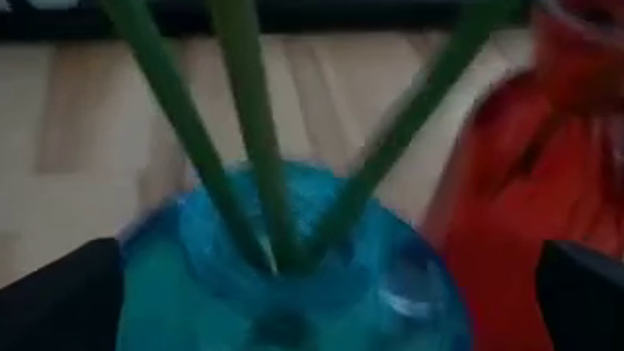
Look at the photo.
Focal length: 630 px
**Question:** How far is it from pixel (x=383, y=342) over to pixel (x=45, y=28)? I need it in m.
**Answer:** 0.266 metres

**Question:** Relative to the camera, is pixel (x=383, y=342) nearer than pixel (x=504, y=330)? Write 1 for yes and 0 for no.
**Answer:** 1

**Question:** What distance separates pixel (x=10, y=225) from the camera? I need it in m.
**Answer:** 0.221 metres

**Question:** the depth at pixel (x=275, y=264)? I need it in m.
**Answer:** 0.103 metres

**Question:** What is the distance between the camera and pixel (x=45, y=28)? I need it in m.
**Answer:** 0.307 metres

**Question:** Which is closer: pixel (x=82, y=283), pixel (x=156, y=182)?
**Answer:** pixel (x=82, y=283)

